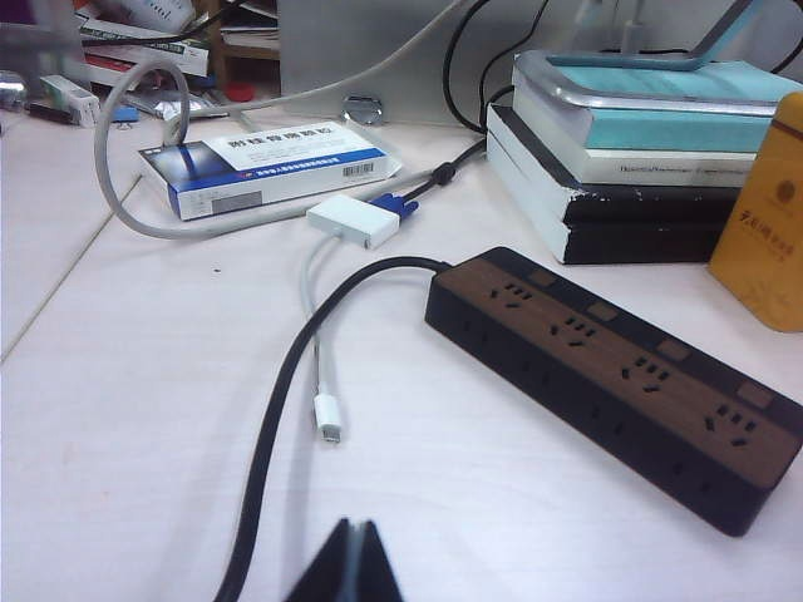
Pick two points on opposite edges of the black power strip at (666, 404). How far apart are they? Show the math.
Actual size ≈ 19.4 cm
Opposite edges: (458, 264), (779, 481)
Size in pixels = √((779 − 458)² + (481 − 264)²) = 387 px
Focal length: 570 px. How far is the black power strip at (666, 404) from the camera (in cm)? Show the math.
Distance = focal length × actual size / size in pixels = 570 × 19.4 / 387 = 28.6 cm
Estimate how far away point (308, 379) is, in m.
0.30
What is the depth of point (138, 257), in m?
0.39
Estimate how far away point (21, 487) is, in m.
0.24
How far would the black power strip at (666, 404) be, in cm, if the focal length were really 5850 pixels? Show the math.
Distance = focal length × actual size / size in pixels = 5850 × 19.4 / 387 = 293.3 cm
